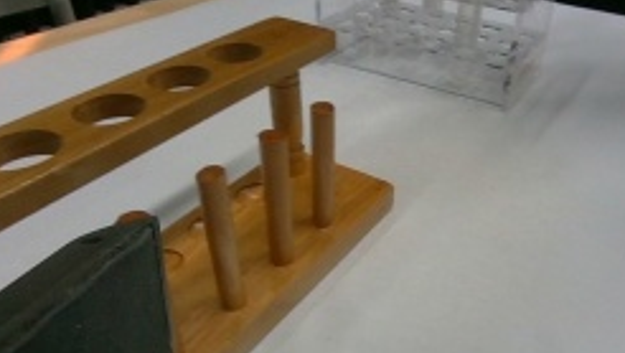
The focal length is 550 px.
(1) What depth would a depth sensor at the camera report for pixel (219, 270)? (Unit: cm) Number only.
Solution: 19.5
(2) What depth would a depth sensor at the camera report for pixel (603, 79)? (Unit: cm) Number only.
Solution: 40.6
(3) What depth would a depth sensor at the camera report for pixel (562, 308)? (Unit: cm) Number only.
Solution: 21.6
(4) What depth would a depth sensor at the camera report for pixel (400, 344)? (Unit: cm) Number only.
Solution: 20.7
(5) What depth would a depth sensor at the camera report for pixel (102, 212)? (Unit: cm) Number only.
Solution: 28.6
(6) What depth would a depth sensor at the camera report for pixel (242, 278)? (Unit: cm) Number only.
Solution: 20.4
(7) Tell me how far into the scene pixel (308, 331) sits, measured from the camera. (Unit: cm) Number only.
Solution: 21.5
